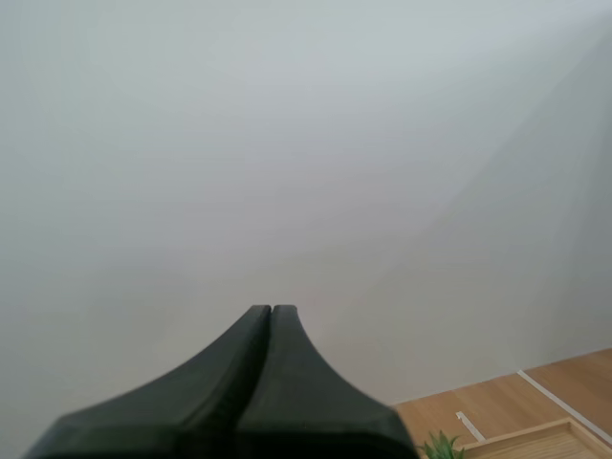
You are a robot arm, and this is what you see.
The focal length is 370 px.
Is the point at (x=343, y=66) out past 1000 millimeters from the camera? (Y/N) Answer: N
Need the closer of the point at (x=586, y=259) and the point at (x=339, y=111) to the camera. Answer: The point at (x=339, y=111) is nearer the lens.
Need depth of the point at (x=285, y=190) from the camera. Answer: Around 567 millimeters.
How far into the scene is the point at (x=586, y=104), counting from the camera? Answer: It's 637 millimeters away.
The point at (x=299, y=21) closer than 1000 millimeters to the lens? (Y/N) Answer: Y
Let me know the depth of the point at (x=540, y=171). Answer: That's 644 millimeters.
